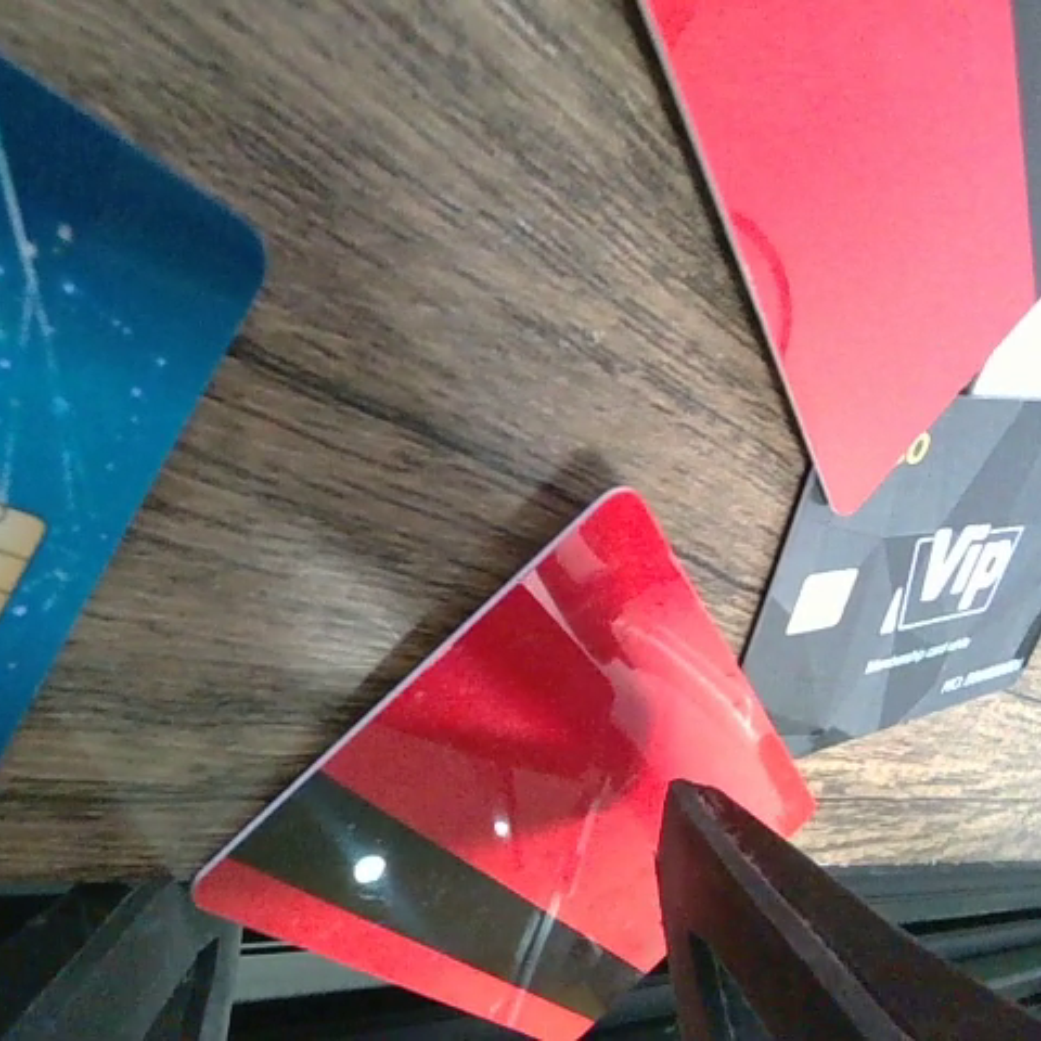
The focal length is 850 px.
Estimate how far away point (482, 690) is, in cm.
8.1
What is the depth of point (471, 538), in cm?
7.4
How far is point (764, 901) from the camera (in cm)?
6.6
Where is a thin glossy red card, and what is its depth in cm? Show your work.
Pixel: (460, 855)
Endpoints: (370, 972), (723, 642)
Size in pixels = √((723 - 370)² + (972 - 642)²) = 483 px
True size ≈ 5.4 cm
Distance from the camera = focal length · true size / size in pixels = 850 · 5.4 / 483 = 9.5 cm
